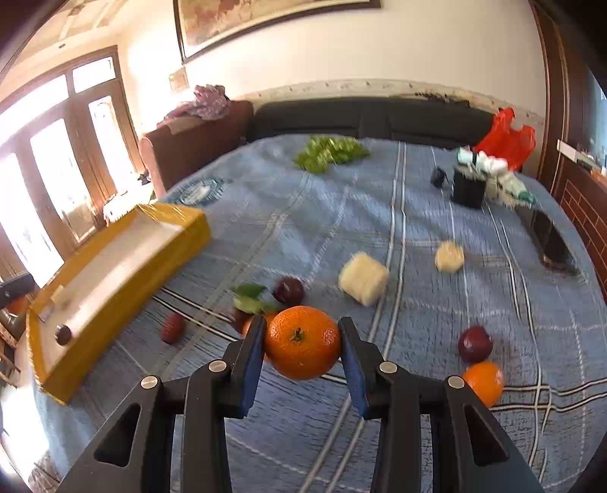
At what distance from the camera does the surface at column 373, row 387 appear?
It's about 2.7 in away.
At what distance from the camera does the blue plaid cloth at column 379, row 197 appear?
It's about 12.1 in away.
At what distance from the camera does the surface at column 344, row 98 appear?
It's about 48.0 in away.
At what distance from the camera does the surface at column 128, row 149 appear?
It's about 89.0 in away.
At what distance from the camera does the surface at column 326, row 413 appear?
It's about 5.1 in away.
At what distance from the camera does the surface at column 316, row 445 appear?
It's about 4.4 in away.
